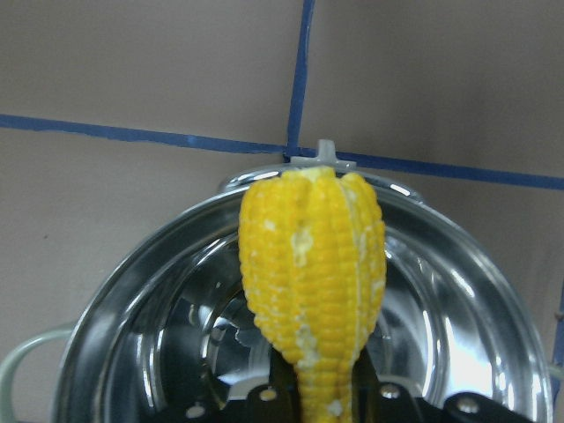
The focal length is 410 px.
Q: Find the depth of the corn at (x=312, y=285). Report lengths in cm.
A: The depth is 11.8 cm.
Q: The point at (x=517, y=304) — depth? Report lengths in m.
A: It's roughly 0.195 m from the lens.
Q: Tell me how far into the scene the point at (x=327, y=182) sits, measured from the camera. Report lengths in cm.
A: Close to 12.4 cm.
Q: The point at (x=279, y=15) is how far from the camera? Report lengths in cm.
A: It's 31.6 cm away.
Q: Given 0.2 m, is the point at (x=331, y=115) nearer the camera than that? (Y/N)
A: N
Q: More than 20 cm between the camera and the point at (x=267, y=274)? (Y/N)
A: N
